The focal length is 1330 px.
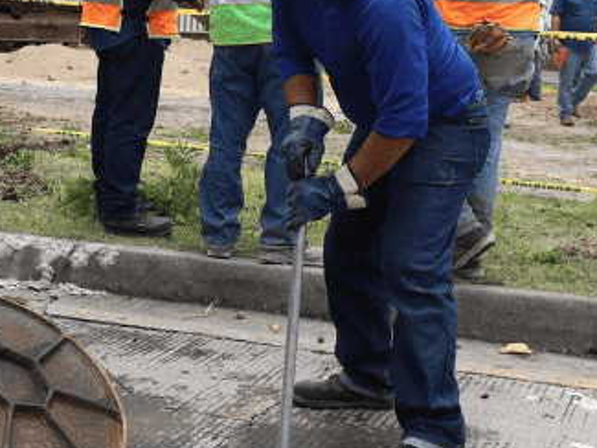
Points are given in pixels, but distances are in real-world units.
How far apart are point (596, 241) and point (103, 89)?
96.7 inches

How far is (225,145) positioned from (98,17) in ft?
2.93

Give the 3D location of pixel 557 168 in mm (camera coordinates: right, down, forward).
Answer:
(1912, -424, 10082)

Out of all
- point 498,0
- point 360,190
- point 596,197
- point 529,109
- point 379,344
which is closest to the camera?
point 360,190

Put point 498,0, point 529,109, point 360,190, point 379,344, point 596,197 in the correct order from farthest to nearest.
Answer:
point 529,109, point 596,197, point 498,0, point 379,344, point 360,190

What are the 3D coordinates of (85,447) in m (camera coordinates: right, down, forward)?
(-0.60, 0.63, 3.74)

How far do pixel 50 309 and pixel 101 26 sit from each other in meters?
1.45

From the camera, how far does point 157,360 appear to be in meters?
4.82

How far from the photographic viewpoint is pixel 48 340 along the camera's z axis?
4064 millimetres

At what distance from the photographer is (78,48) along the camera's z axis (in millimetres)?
19575

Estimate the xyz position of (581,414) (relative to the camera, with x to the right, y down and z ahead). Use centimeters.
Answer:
(91, 61, 447)

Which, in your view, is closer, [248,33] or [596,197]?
[248,33]

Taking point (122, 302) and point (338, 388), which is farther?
point (122, 302)

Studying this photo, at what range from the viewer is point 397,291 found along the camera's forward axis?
380 cm

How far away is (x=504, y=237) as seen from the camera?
6.38m

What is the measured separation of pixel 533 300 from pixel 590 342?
26 cm

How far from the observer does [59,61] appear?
1869cm

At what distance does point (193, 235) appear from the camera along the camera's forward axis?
6283 mm

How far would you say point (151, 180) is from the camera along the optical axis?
22.8ft

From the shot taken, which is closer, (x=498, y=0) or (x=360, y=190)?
(x=360, y=190)

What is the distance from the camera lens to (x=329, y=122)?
383cm

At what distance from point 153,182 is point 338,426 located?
278 cm

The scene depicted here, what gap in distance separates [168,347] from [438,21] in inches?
74.6
